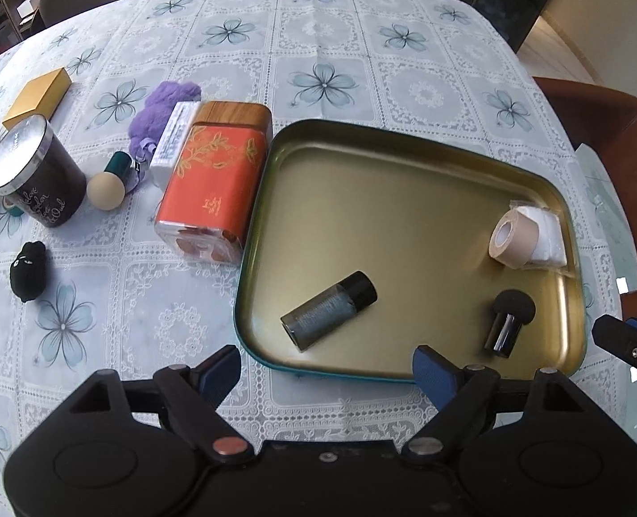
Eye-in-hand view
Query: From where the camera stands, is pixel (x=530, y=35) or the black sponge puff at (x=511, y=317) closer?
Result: the black sponge puff at (x=511, y=317)
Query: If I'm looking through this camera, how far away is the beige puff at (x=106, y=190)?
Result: 0.253 m
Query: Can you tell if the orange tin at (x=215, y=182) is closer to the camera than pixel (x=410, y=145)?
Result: yes
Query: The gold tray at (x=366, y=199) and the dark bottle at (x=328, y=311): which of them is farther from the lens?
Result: the gold tray
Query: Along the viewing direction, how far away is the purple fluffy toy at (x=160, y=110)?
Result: 0.272 m
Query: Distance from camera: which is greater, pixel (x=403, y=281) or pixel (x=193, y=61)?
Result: pixel (x=193, y=61)
